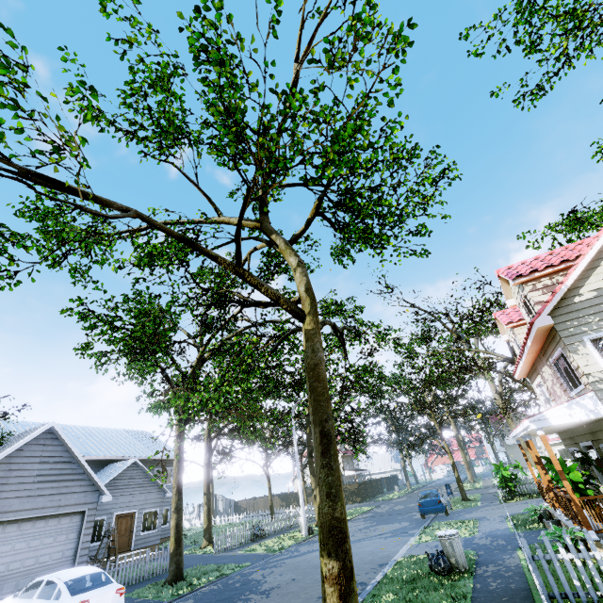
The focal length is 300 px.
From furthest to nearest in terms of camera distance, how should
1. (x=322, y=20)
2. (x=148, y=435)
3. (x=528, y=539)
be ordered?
(x=148, y=435) > (x=528, y=539) > (x=322, y=20)

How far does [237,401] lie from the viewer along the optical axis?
14.9m

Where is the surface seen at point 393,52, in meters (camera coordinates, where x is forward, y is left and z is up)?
(5.20, -1.58, 4.30)

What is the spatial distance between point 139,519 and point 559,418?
25.2 m

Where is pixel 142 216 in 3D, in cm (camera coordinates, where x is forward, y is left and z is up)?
(677, 356, 191)

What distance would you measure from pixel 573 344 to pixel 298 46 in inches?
492

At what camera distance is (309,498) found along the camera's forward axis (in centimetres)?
4241

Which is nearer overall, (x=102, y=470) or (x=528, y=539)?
(x=528, y=539)

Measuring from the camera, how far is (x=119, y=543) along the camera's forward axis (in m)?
19.4

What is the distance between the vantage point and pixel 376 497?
43.9 meters

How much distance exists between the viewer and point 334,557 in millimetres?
4625

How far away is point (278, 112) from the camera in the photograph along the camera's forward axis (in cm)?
663

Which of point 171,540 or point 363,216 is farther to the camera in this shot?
point 171,540

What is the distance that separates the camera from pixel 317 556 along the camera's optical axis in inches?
545

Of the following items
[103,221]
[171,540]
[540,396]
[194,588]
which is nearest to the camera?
[103,221]

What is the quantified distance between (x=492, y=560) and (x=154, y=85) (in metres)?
16.4

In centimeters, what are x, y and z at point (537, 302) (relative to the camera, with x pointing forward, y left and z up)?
(1111, -870, -5)

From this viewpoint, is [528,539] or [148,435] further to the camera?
[148,435]

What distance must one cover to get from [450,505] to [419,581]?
15.7 m

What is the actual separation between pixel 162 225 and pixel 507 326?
16512 millimetres

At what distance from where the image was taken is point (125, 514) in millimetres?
20281

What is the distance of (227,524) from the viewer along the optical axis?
1297 inches

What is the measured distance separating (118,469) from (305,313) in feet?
72.2
